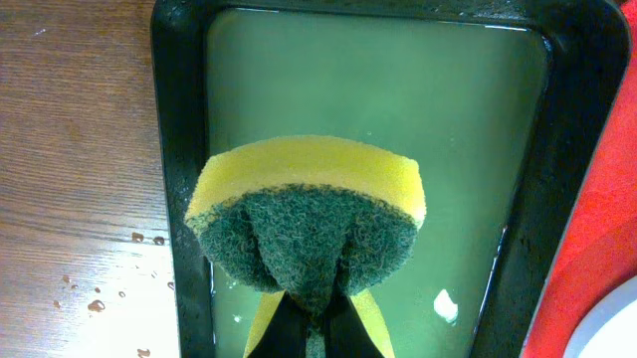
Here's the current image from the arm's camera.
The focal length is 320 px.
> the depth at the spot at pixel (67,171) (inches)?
8.0 inches
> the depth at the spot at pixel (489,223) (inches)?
7.2 inches
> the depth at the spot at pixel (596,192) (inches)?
6.9 inches
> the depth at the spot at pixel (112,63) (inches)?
7.1 inches
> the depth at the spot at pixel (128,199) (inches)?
8.1 inches
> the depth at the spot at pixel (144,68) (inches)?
7.1 inches
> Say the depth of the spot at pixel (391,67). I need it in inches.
6.4 inches
